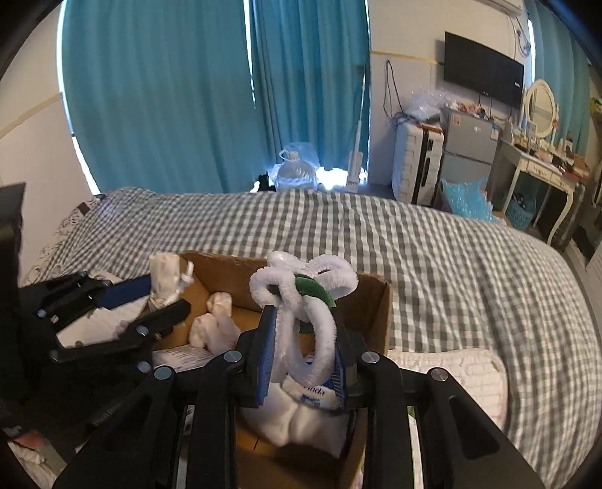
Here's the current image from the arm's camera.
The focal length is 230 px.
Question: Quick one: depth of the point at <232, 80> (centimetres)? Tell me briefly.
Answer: Close to 127.8 centimetres.

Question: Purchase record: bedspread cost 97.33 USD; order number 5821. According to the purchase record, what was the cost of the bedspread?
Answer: The bedspread cost 97.33 USD.

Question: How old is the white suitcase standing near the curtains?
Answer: The age of the suitcase cannot be determined from the photo.

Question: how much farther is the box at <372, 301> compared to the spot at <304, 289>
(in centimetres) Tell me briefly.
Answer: Around 8.3 centimetres deeper.

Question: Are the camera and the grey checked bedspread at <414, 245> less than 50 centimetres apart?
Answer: Yes.

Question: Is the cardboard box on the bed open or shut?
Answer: The cardboard box is open.

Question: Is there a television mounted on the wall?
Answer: Yes, a television is mounted on the wall.

